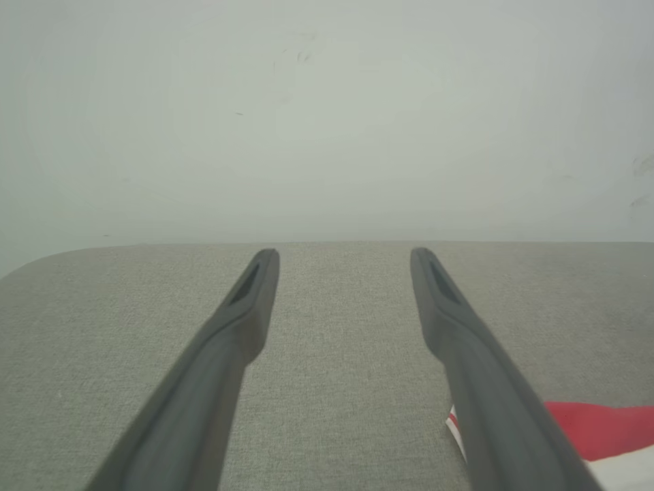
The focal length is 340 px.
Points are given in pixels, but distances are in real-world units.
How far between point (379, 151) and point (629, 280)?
43.4 cm

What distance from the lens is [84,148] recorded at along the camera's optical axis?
1.990ft

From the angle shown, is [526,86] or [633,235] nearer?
[526,86]

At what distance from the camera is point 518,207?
67.9 centimetres

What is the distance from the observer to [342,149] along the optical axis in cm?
61.4

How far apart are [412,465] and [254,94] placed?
55.9 cm

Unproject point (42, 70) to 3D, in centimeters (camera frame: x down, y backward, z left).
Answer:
(-28.0, -54.4, 45.5)

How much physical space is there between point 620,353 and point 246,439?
34.6 cm

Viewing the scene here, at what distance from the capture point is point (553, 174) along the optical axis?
64.5 centimetres

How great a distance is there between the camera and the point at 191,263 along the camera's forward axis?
463 millimetres

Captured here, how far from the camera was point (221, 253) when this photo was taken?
0.490 m

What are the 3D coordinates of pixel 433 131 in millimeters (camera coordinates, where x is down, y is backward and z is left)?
(-212, -599, -197)

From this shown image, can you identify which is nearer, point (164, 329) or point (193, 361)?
point (193, 361)

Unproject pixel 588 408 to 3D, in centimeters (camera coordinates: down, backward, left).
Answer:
(12.8, -24.2, -20.3)

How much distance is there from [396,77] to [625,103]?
460 mm

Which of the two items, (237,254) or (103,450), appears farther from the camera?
(237,254)

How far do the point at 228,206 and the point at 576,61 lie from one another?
0.696 metres

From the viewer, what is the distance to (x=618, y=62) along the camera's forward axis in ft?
1.778

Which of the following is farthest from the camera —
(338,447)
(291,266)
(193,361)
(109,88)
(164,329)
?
(109,88)

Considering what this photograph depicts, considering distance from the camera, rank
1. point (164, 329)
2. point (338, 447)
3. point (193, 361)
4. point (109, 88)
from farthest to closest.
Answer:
point (109, 88)
point (164, 329)
point (338, 447)
point (193, 361)

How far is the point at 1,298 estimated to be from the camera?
0.405 m

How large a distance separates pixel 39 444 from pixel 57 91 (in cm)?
55.9

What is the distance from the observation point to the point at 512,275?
420 millimetres
